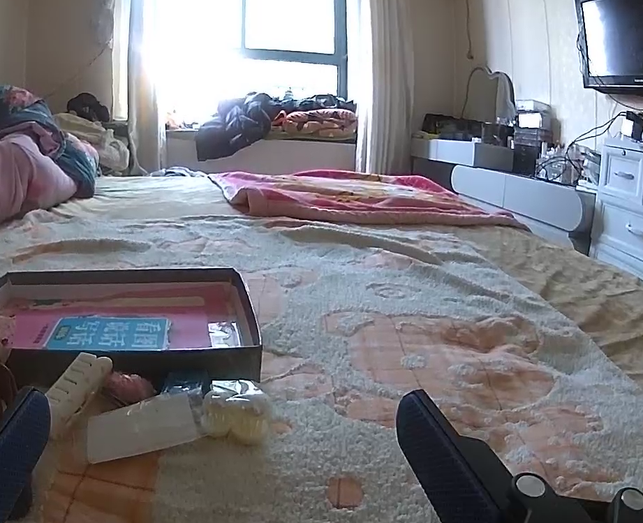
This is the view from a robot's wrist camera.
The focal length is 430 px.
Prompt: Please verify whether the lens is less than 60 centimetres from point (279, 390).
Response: Yes

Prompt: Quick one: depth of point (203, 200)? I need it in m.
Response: About 1.232 metres

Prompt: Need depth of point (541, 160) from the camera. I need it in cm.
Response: About 212.5 centimetres

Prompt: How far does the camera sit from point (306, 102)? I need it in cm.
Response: About 317.4 centimetres

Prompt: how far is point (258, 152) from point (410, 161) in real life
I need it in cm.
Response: About 114.5 centimetres

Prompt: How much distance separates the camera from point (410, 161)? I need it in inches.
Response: About 125.2 inches

